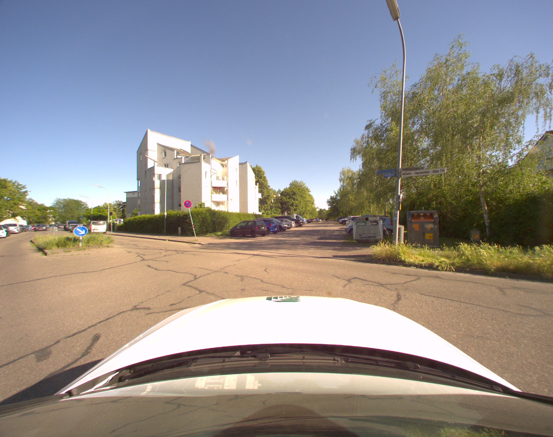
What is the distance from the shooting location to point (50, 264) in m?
7.80

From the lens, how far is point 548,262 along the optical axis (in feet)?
17.5

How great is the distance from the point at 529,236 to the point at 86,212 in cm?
8147

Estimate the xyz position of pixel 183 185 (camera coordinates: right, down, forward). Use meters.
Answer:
(-17.54, -5.64, 37.54)

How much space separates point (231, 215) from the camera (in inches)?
1092

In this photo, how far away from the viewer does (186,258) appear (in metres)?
8.66

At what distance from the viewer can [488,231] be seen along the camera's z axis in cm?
1009

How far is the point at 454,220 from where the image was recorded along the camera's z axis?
43.7ft

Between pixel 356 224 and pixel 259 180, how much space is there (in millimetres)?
61436

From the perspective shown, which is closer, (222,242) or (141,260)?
(141,260)

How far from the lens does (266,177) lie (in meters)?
73.3

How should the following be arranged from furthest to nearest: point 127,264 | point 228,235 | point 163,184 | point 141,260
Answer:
point 163,184 → point 228,235 → point 141,260 → point 127,264

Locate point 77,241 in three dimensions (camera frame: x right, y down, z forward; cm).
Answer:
(-1202, 141, 1227)

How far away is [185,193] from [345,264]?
36381mm

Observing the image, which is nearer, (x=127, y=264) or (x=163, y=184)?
(x=127, y=264)

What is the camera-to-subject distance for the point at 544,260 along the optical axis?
5.44 m

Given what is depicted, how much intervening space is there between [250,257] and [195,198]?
31680mm

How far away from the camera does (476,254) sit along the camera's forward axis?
674cm

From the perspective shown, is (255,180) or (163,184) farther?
(255,180)

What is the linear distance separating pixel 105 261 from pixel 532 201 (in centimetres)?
1793

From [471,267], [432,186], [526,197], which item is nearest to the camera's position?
[471,267]

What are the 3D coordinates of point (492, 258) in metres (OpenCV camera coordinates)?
(6.20, 1.18, 6.03)

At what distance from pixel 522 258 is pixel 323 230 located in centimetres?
1614
